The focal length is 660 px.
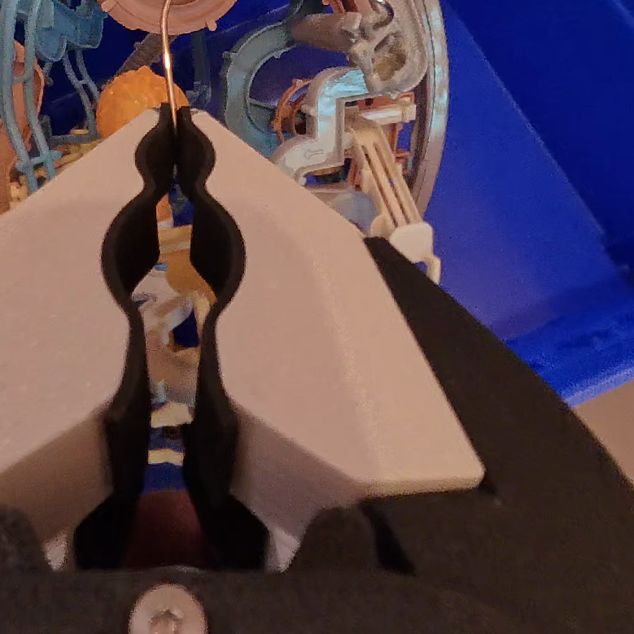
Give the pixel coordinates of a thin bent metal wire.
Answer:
[166,37]

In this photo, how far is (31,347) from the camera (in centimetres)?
7.4

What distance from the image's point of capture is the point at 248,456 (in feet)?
0.249

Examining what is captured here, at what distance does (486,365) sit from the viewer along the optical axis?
84 mm

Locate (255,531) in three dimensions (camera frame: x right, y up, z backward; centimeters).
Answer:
(-2.5, -6.9, -24.3)

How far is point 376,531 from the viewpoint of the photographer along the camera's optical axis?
0.224 feet

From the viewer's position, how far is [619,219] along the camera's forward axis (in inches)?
11.57

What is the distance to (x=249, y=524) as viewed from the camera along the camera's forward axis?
243mm

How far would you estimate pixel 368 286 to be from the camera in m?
0.091

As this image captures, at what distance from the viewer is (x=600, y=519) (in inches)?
2.89
